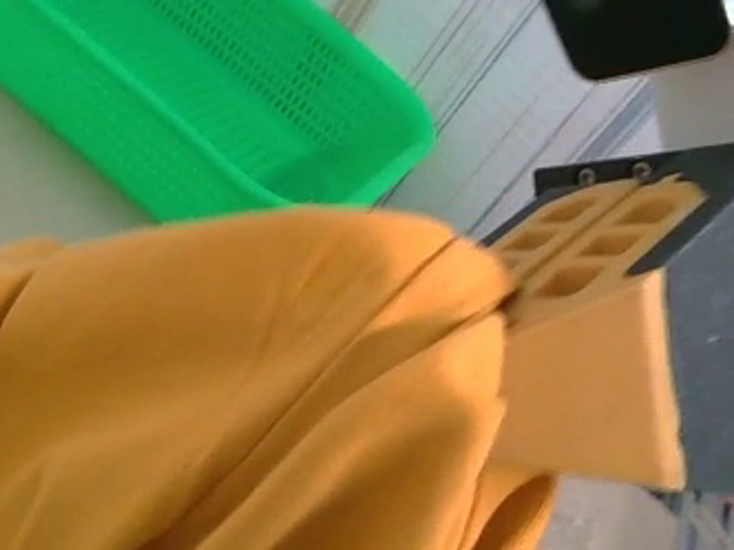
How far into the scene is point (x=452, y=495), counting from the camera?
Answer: Approx. 122 millimetres.
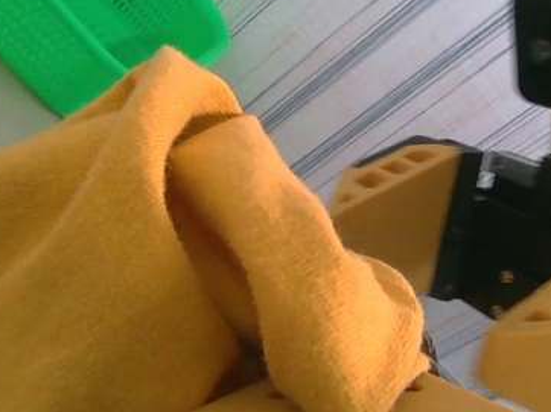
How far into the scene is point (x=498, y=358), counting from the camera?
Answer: Approx. 131 millimetres.
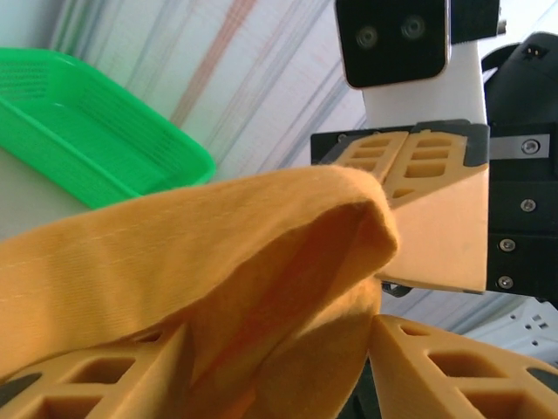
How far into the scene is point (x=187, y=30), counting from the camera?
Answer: Approx. 621 millimetres.
